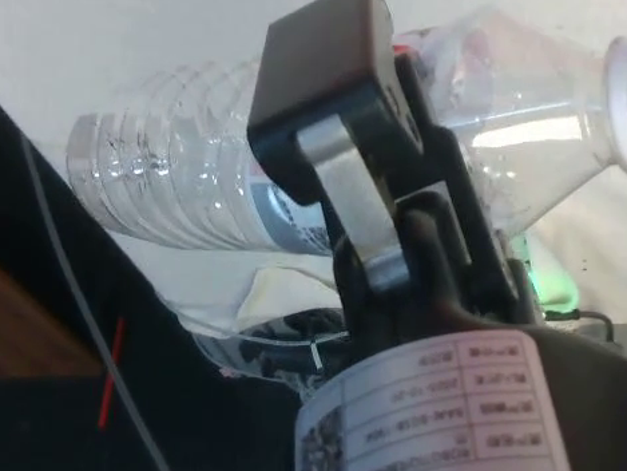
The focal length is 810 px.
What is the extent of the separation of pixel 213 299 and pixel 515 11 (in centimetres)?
51.5

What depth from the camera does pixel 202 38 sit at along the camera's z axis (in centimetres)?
60.3

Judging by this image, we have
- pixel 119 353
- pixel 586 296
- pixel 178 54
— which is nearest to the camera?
pixel 178 54

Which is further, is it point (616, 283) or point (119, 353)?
point (119, 353)

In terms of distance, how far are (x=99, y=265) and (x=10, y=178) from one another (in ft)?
0.833

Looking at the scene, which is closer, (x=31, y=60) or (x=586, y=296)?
(x=31, y=60)

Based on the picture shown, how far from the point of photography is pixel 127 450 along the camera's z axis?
1.189m

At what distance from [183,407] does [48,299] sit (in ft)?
0.828

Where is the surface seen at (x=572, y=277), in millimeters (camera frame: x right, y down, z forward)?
(278, 45, 876)

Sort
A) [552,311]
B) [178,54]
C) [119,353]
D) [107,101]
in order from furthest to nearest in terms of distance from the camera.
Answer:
[119,353] > [552,311] > [107,101] > [178,54]

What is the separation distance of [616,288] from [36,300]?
28.16 inches

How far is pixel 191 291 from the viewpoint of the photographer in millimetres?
936

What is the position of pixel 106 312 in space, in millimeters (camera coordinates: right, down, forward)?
(-313, 116, 1234)

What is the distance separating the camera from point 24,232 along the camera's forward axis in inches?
39.51

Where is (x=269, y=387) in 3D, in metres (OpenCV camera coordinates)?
(-0.063, 0.217, 1.167)

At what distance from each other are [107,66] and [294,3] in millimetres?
163

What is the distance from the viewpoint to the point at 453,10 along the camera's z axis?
1.857 feet

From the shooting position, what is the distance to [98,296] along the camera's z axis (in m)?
1.199

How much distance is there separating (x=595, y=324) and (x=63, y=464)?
0.770 metres

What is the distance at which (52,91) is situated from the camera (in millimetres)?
661

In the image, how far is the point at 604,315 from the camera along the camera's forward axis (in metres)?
0.934

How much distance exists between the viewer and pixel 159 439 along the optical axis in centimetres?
117.9

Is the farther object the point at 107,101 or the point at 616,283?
the point at 616,283
